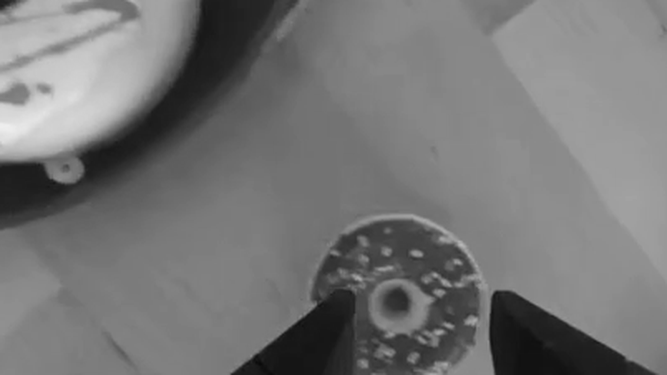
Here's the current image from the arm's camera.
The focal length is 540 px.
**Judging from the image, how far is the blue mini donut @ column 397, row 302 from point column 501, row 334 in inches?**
1.8 inches.

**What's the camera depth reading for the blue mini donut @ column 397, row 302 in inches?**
5.7 inches.

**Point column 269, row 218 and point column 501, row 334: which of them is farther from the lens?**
Point column 269, row 218.

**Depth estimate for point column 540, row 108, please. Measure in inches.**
6.3 inches.

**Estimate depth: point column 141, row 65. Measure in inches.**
5.0 inches.

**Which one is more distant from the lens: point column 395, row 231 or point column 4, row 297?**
Point column 4, row 297.

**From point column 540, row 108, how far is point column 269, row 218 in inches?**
3.5 inches.

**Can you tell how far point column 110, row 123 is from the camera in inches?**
5.1 inches.

